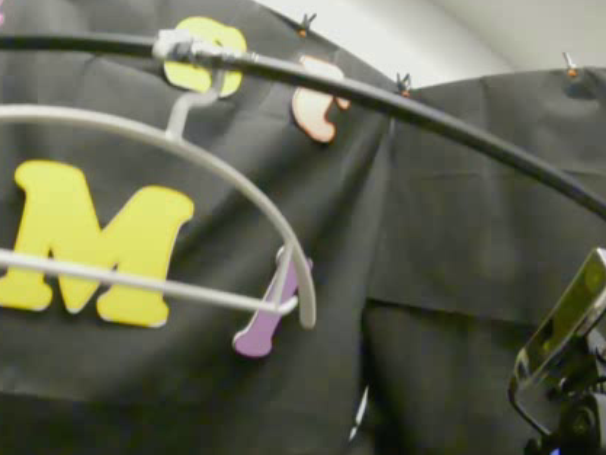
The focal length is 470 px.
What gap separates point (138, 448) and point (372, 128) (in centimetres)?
101.5

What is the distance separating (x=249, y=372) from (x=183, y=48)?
32.03 inches

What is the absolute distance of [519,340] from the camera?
2.666 ft

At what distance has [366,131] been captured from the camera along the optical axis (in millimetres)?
1190

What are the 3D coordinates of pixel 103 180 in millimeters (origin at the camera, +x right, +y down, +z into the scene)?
(-327, -102, 752)

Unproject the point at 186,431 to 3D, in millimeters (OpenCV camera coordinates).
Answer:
(-217, 449, 818)

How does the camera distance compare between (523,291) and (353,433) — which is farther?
(353,433)

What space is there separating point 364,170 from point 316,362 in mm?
542

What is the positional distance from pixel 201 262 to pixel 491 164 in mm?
673

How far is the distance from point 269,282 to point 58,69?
2.065 feet

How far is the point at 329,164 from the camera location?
3.606ft

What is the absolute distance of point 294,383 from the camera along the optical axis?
100.0 centimetres

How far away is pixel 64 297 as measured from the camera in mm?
678

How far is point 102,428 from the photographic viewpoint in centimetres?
70.1

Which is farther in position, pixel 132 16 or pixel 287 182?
pixel 287 182

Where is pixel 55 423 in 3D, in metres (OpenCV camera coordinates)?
(-0.409, 0.368, 0.644)

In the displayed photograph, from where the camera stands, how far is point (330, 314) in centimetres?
106.7

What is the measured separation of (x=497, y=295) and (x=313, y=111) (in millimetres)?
591

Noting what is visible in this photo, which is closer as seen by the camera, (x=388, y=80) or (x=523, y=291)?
(x=523, y=291)

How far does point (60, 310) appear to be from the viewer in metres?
0.674

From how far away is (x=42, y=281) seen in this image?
657mm

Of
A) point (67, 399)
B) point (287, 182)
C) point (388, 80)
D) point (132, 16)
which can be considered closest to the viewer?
point (67, 399)

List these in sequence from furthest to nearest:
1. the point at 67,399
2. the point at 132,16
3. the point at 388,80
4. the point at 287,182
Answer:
1. the point at 388,80
2. the point at 287,182
3. the point at 132,16
4. the point at 67,399
